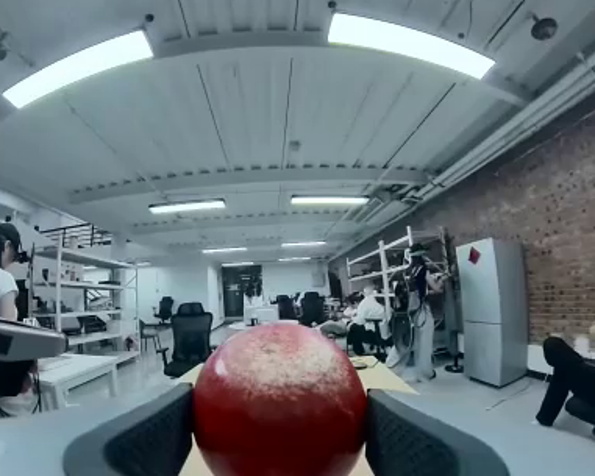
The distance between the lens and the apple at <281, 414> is 6 centimeters.
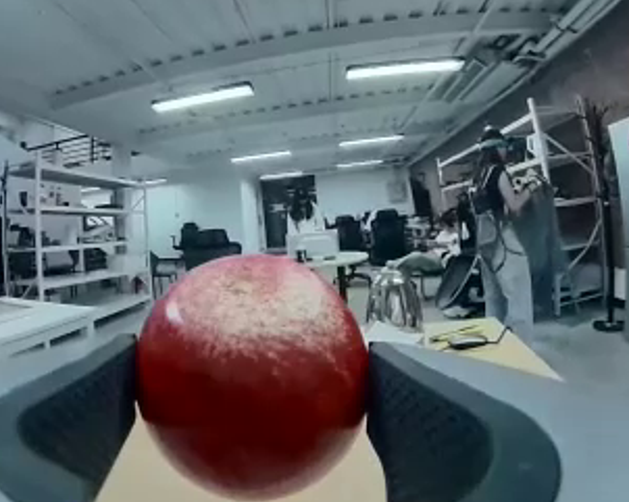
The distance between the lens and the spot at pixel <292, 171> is 524 centimeters.
